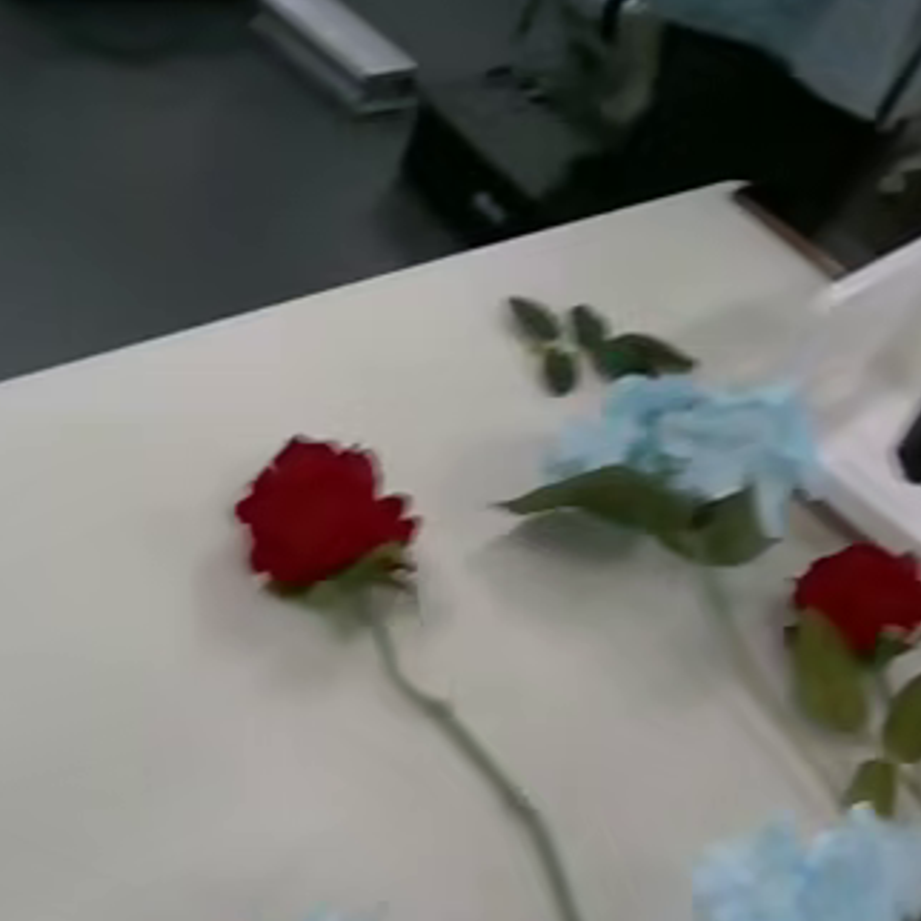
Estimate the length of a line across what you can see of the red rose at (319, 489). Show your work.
Actual span ≈ 6.3 cm
Endpoints: (310, 441), (337, 573)
Span in the image = sqrt((337 - 310)^2 + (573 - 441)^2) = 135 px
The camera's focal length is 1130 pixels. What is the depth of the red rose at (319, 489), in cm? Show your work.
Depth = focal length * actual span / span in the image = 1130 * 6.3 / 135 = 52.7 cm
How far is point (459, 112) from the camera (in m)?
2.327
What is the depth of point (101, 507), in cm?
55.3
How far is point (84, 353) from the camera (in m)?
1.765
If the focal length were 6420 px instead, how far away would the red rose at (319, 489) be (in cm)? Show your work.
Depth = focal length * actual span / span in the image = 6420 * 6.3 / 135 = 299.6 cm
